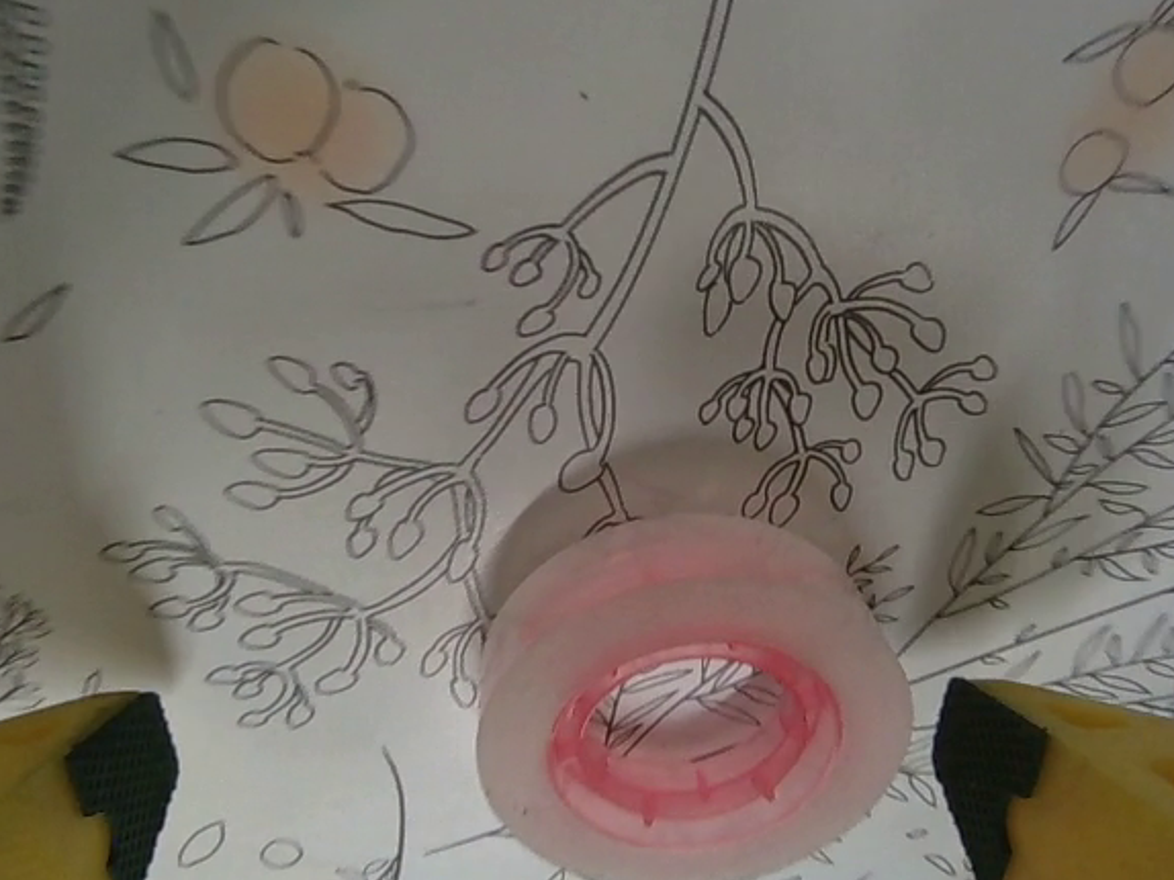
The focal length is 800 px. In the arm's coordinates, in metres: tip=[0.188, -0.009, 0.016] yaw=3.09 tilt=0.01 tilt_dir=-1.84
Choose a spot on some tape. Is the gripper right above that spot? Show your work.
Tape: at (704, 588)
Going straight down, the gripper lands at: (554, 725)
Offset right in the image ≈ 0.015 m
Offset up in the image ≈ 0.021 m
Image right, in the arm's axes = (cos(yaw), sin(yaw)) = (cos(3.09), sin(3.09)) = (-0.999, 0.052)
Image up, in the arm's axes = (-sin(yaw), cos(yaw)) = (-0.052, -0.999)
Move = offset right * image right + offset up * image up = 0.015 * (-0.999, 0.052) + 0.021 * (-0.052, -0.999) = (-0.016, -0.020) m
Target = tip + move = (0.188, -0.009) + (-0.016, -0.020) = (0.172, -0.029) m
Distance to move = sqrt((-0.016)^2 + (-0.020)^2) = 0.026 m
Lined up (within 0.02 m)? 0.026 >= 0.02, so no
